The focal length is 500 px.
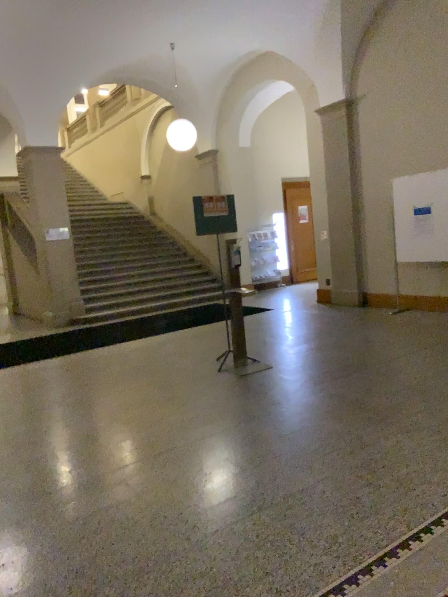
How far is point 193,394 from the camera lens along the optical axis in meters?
4.43

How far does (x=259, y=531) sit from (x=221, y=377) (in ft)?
8.37

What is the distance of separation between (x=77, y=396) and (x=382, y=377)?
2788mm

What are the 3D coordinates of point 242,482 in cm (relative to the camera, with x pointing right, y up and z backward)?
(11, -106, -277)

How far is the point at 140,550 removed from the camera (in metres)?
2.24

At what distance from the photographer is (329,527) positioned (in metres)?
2.28

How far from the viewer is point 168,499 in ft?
8.76

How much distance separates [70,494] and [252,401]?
1.71 metres

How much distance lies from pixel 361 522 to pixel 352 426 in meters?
1.12

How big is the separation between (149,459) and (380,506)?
4.77ft

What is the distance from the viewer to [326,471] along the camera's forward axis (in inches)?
110

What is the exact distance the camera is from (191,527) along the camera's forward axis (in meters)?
2.39

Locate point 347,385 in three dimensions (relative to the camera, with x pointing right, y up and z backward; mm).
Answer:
(1055, -786, -4215)

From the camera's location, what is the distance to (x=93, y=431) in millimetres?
3750

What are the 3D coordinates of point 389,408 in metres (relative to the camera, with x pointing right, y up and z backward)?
(1.21, -0.84, -3.62)

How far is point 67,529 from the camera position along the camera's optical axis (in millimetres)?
2465

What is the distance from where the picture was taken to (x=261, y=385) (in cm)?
448
